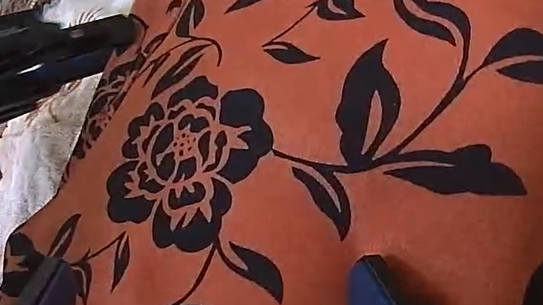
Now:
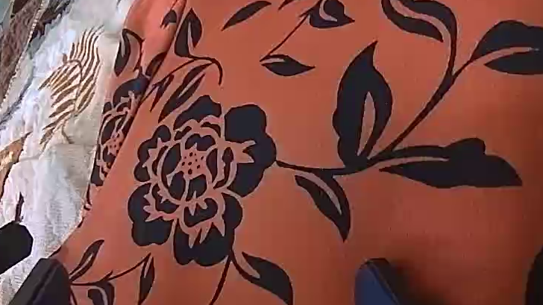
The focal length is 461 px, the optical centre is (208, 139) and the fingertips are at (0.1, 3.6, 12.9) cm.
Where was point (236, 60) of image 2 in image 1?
[236, 43]
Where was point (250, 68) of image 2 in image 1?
[252, 52]
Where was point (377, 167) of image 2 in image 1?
[381, 169]
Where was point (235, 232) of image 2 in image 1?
[222, 219]
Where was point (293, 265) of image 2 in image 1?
[284, 258]
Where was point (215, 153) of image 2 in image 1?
[208, 136]
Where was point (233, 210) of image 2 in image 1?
[222, 196]
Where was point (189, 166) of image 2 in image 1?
[181, 147]
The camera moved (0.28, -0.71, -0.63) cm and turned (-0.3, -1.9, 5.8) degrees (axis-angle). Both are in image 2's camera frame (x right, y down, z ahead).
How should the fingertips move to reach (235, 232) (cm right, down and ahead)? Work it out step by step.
Match in image 1: (222, 219)
Lens distortion: small
Corrected for the turn = (222, 219) rotated by (0.3, 1.9, -5.8) degrees = (245, 214)
Parallax in y = 214 - 232 = -18 px
Pixels from centre = 214 - 139 = 75 px
Depth = (focal length × move down - pixels from centre × move ahead) / parallax = (461 × (-0.71) - 75 × (-0.63)) / (-18) = (-327.31 - (-47.25)) / (-18) = -280.06 / (-18) = 15.6 cm
Right of the camera = (x - centre x) × depth / focal length = (235 - 208) × 15.6 / 461 = 0.9 cm
Down from the camera = (y - centre y) × depth / focal length = (232 - 139) × 15.6 / 461 = 3.1 cm
Offset = (right, down, depth) - fingertips = (0.9, 3.1, 15.6) - (0.1, 3.6, 12.9) = (0.8, -0.5, 2.7) cm
If I closed now, would that point be between the fingertips? no
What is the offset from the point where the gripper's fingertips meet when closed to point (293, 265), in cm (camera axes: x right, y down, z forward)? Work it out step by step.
Match in image 1: (284, 258)
Lens distortion: too large to triangulate
Depth ≈ 13.1 cm
Right of the camera = (x - centre x) × depth / focal length = (293 - 208) × 13.1 / 461 = 2.4 cm
Down from the camera = (y - centre y) × depth / focal length = (265 - 139) × 13.1 / 461 = 3.6 cm
Offset = (right, down, depth) - fingertips = (2.4, 3.6, 13.1) - (0.1, 3.6, 12.9) = (2.3, 0.0, 0.2) cm
If I closed now, would that point be between the fingertips? maybe
